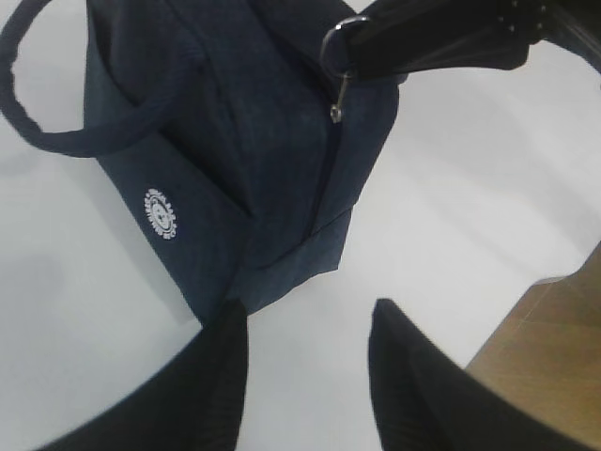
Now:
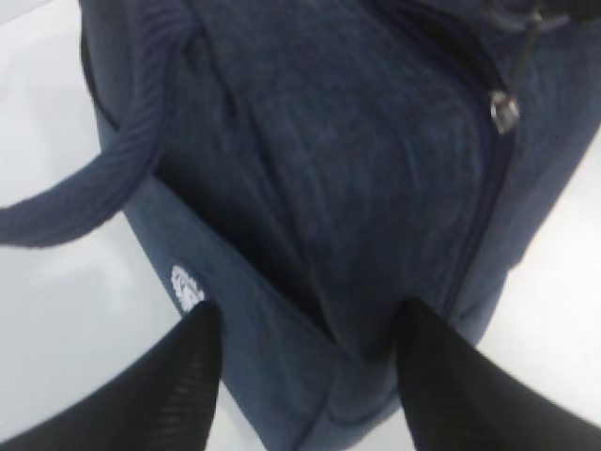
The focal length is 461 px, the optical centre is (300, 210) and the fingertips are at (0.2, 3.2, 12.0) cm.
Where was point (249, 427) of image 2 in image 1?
[185, 305]
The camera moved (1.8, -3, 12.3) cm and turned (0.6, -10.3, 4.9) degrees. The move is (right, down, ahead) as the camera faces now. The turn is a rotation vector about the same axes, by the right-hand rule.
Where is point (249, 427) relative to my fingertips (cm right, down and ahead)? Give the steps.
Same point in image 1: (185, 305)
Lens distortion: small
Without the rotation = (185, 305) rotated by (-0.6, 10.3, -4.9) degrees = (278, 313)
Disparity in y = 313 - 427 = -114 px
Pixels from centre = 313 - 210 = 103 px
Depth = (focal length * move down - pixels from centre * move ahead) / disparity = (461 * (-3) - 103 * 12.3) / (-114) = (-1383 - 1266.9) / (-114) = -2649.9 / (-114) = 23.2 cm
Right of the camera = (x - centre x) * depth / focal length = (249 - 300) * 23.2 / 461 = -2.6 cm
Down from the camera = (y - centre y) * depth / focal length = (427 - 210) * 23.2 / 461 = 10.9 cm
Offset = (right, down, depth) - fingertips = (-2.6, 10.9, 23.2) - (0.2, 3.2, 12.0) = (-2.8, 7.7, 11.2) cm
Between the fingers? no
